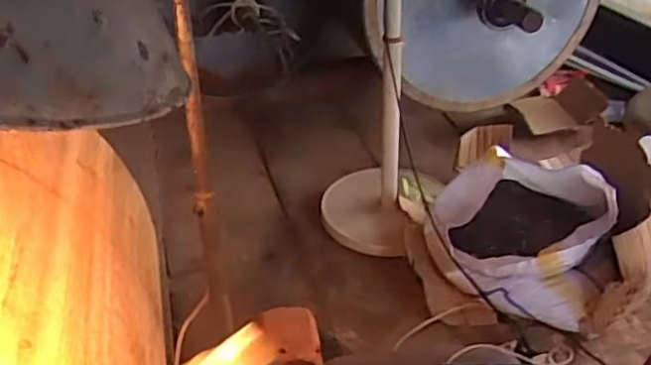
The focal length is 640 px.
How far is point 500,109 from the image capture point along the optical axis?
1770mm

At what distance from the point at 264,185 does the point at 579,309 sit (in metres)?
0.810

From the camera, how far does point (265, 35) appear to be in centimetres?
167.9

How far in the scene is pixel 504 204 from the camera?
1358mm

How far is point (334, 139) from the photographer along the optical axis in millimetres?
1758

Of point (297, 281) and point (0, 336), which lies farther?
point (297, 281)

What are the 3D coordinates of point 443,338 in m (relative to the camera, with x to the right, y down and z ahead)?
(0.220, 0.293, 1.191)

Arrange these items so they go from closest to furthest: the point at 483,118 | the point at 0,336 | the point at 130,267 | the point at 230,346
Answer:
the point at 230,346, the point at 0,336, the point at 130,267, the point at 483,118

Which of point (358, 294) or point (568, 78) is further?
point (568, 78)

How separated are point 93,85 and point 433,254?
3.802 feet

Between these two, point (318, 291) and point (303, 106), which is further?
point (303, 106)

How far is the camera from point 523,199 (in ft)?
4.455

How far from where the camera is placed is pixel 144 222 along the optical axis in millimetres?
737

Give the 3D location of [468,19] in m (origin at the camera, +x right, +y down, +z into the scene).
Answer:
(0.340, -0.387, 1.508)

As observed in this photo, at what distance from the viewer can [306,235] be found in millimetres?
1491

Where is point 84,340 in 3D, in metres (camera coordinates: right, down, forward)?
(-0.181, 0.119, 0.477)

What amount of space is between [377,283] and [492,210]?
11.44 inches

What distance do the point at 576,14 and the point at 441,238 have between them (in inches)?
31.27

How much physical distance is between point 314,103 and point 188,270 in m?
0.782

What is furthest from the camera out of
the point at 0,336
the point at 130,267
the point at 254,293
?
the point at 254,293

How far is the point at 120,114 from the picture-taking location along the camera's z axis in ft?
0.712

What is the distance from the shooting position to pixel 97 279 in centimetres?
55.1

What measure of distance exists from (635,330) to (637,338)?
0.015 metres
